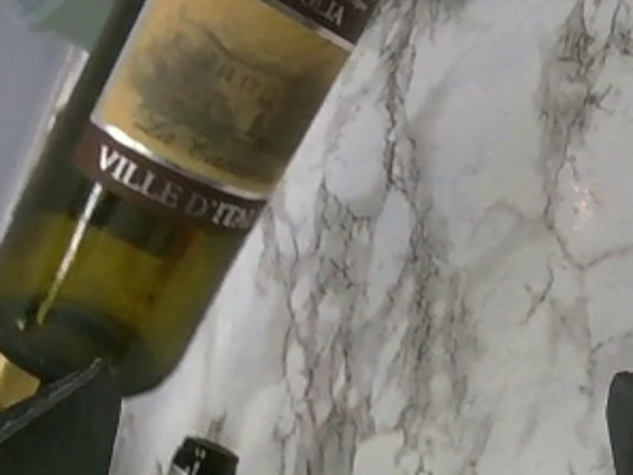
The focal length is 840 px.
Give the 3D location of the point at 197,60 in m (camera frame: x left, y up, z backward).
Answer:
(0.034, 0.051, -0.252)

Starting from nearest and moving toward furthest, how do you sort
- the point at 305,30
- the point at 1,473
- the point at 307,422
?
the point at 1,473 → the point at 305,30 → the point at 307,422

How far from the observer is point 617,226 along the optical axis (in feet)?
1.26

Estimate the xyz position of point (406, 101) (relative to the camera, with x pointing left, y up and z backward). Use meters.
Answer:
(-0.055, 0.081, -0.504)

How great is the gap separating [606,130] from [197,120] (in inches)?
9.28

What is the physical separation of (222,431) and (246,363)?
4.2 centimetres

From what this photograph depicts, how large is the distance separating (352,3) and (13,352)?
0.16m

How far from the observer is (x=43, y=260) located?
0.889ft

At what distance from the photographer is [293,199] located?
20.92 inches

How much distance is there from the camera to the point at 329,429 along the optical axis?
1.448 ft

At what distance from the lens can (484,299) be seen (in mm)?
413

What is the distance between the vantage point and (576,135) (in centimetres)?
41.8

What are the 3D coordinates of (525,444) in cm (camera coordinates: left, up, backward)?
(-9.5, -9.4, -36.8)

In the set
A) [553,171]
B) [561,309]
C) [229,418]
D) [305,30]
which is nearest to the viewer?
[305,30]

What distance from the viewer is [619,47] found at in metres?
0.42

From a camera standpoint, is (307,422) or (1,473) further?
(307,422)

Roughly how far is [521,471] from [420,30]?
0.28 meters

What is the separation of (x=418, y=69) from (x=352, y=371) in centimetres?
18.9

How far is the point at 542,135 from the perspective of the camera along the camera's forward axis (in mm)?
432

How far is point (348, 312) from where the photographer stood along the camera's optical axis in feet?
1.53

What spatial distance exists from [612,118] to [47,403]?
348mm

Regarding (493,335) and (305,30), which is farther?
(493,335)

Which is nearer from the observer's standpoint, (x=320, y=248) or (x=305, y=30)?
(x=305, y=30)
